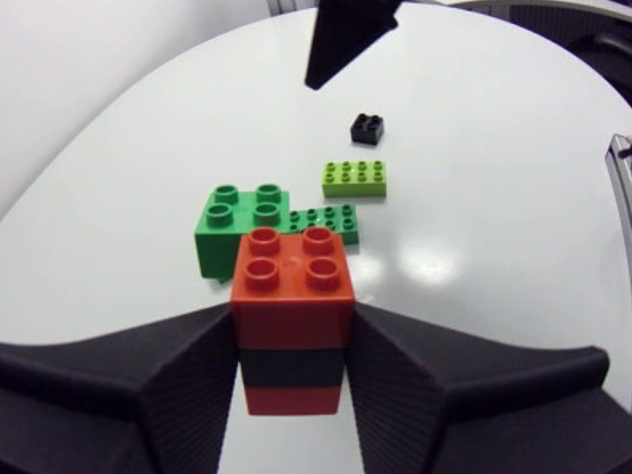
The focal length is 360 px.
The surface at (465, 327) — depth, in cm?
25.8 centimetres from the camera.
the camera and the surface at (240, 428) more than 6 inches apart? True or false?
True
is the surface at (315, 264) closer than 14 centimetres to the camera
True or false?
True
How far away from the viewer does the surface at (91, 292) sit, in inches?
That's 13.2 inches.
